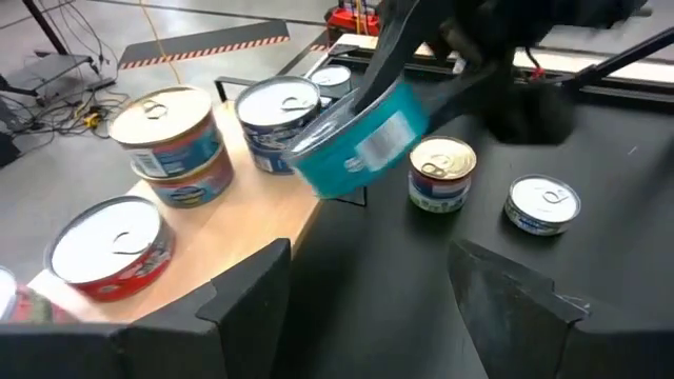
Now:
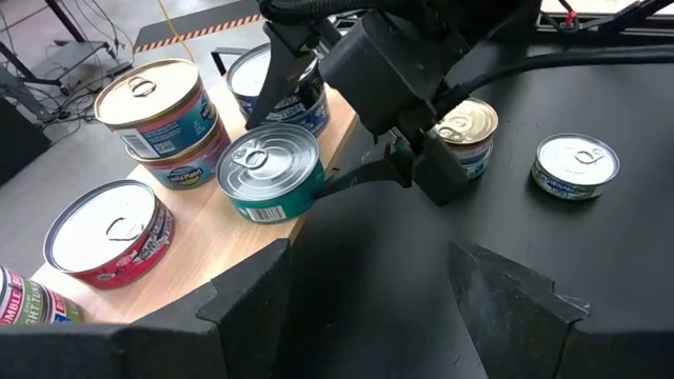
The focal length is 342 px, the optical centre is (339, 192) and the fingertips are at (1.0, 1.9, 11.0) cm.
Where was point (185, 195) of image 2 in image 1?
[187, 213]
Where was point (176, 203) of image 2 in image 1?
[177, 221]
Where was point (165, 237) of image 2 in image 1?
[167, 253]
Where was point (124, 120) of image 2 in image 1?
[140, 140]
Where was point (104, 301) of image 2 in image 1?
[103, 313]
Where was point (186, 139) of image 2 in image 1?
[194, 161]
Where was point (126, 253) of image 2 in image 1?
[131, 266]
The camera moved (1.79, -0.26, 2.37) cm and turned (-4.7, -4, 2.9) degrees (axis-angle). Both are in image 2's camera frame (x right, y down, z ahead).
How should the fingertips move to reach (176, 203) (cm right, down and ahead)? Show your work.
Same point in image 1: (177, 221)
Lens distortion: small
Corrected for the turn = (177, 221) rotated by (4.7, 4, -2.9) degrees = (207, 200)
Parallax in x = 207 - 176 = 31 px
Pixels from centre = 207 - 339 = -132 px
Depth = (focal length * move right - pixels from centre * move ahead) / parallax = (342 * 1.79 - (-132) * 2.37) / 31 = (612.18 - (-312.84)) / 31 = 925.02 / 31 = 29.8 cm
Right of the camera ~ -14.4 cm
Down from the camera ~ 1.0 cm
From the fingertips = (right, down, depth) - fingertips = (-14.4, 1.0, 29.8) - (1.0, 1.9, 11.0) = (-15.4, -0.9, 18.8) cm
Between the fingers? no
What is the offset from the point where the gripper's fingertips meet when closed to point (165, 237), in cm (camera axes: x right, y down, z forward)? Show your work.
Same point in image 1: (167, 253)
Lens distortion: small
Corrected for the turn = (167, 253) rotated by (4.7, 4, -2.9) degrees = (200, 231)
Parallax in x = 200 - 165 = 35 px
Pixels from centre = 200 - 339 = -139 px
Depth = (focal length * move right - pixels from centre * move ahead) / parallax = (342 * 1.79 - (-139) * 2.37) / 35 = (612.18 - (-329.43)) / 35 = 941.61 / 35 = 26.9 cm
Right of the camera = (x - centre x) * depth / focal length = (165 - 339) * 26.9 / 342 = -13.7 cm
Down from the camera = (y - centre y) * depth / focal length = (237 - 192) * 26.9 / 342 = 3.5 cm
From the fingertips = (right, down, depth) - fingertips = (-13.7, 3.5, 26.9) - (1.0, 1.9, 11.0) = (-14.7, 1.6, 15.9) cm
Between the fingers? no
